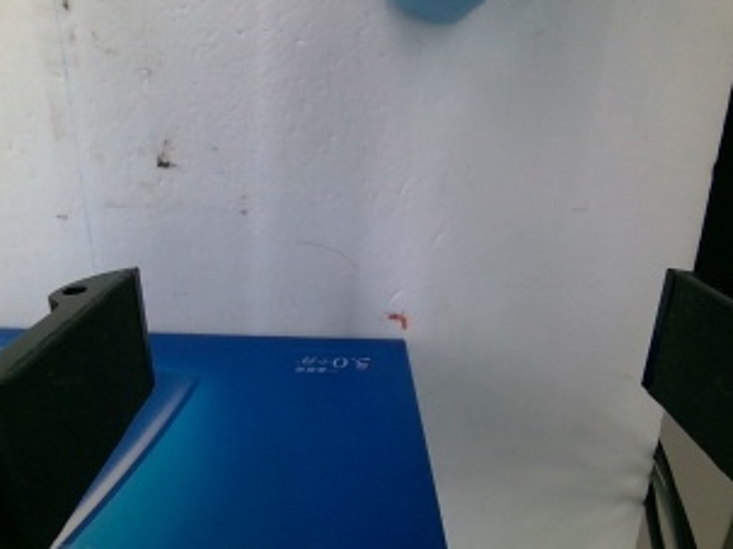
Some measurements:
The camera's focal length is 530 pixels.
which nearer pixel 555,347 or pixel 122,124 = pixel 122,124
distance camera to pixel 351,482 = 6.4 inches
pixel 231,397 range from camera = 8.2 inches
